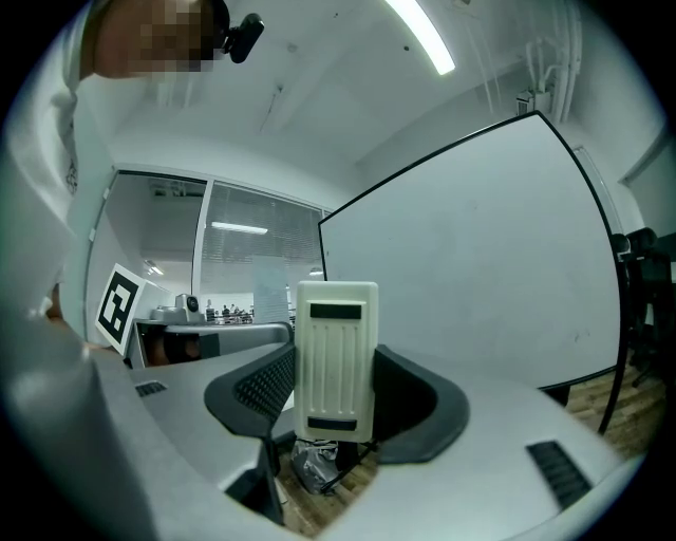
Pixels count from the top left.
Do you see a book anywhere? no
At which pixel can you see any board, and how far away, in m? (476, 275), 0.41 m
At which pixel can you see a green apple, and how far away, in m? There isn't a green apple in this view.
